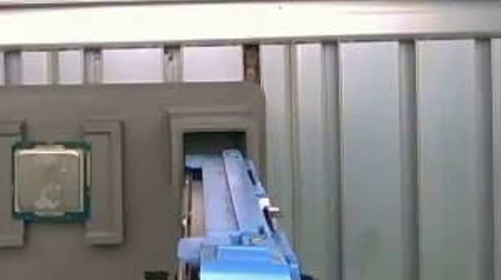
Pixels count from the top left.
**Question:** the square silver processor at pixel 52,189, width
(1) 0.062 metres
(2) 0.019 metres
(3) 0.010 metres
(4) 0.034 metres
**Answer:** 4

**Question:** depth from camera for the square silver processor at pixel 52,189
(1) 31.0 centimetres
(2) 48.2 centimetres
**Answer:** 1

